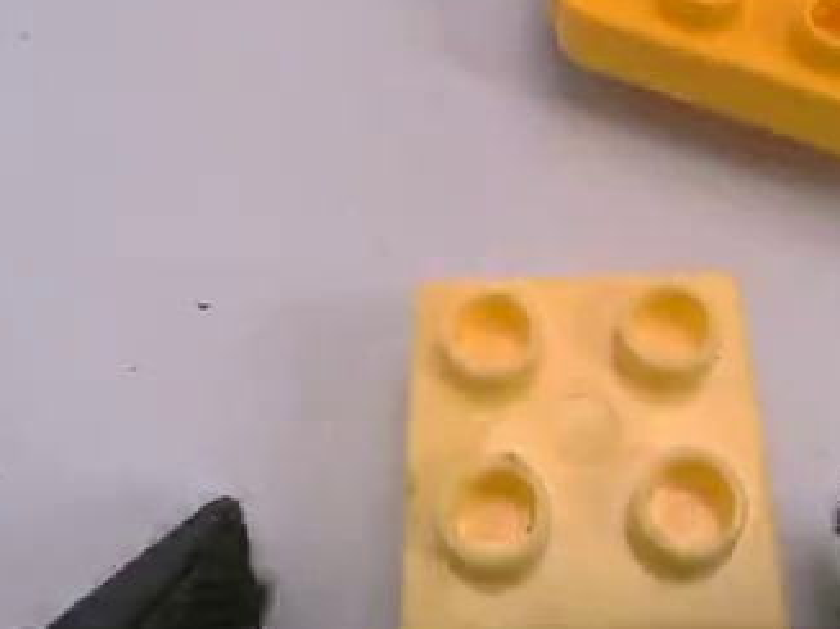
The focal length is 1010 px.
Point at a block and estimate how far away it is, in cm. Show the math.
Position in the image: (592, 566)
Edges: (404, 532), (774, 532)
Span in the image = 774 − 404 = 370 px
True span ≈ 3.1 cm
Depth = focal length × true span ÷ span in the image = 1010 × 3.1 ÷ 370 = 8.5 cm
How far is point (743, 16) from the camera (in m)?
0.117
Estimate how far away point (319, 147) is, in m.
0.133
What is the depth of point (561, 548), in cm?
8.5
